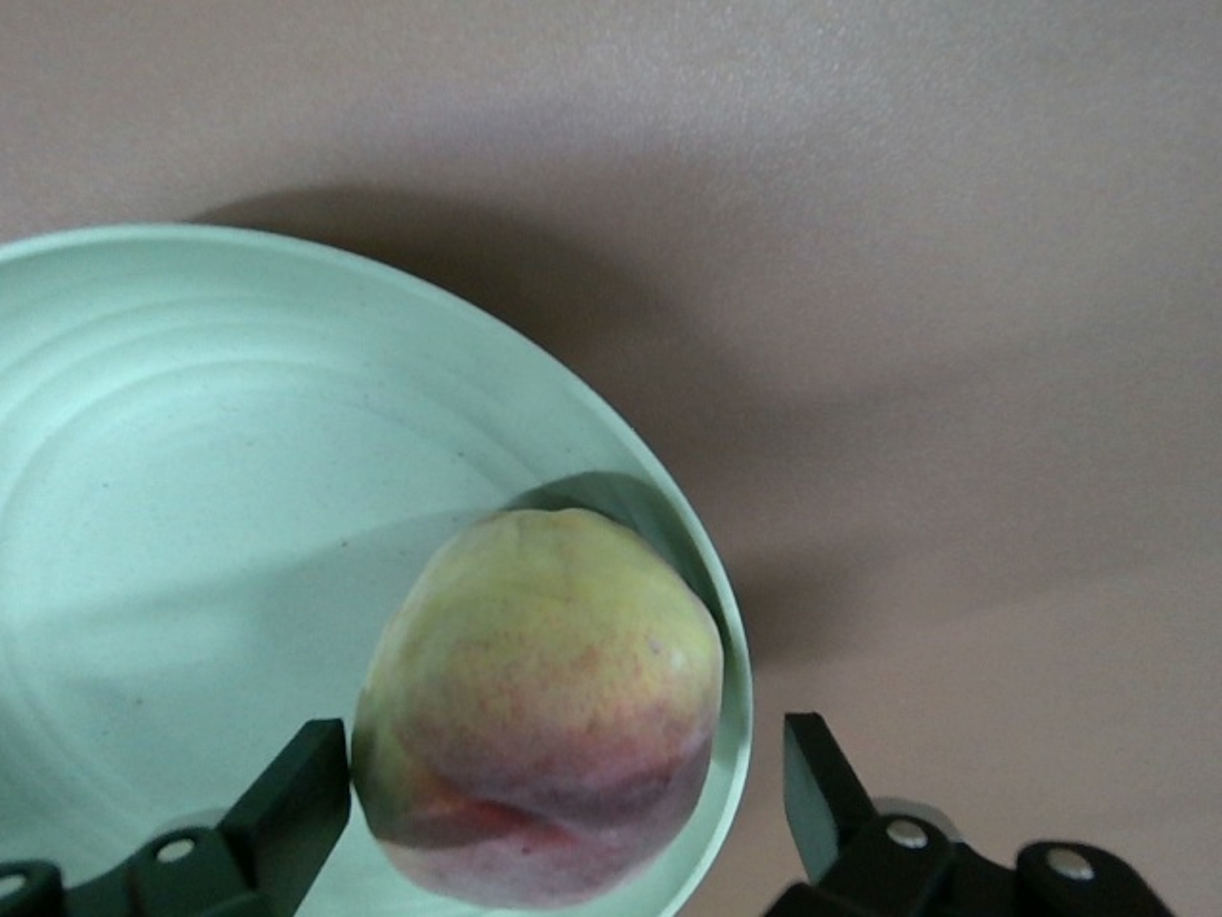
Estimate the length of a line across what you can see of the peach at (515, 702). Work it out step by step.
Physical size ≈ 6.5 cm
Edge pixels: (375, 655), (706, 766)
Size in pixels = √((706 − 375)² + (766 − 655)²) = 349 px
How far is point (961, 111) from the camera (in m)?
0.14
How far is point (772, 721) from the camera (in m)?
0.20
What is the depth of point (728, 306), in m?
0.16
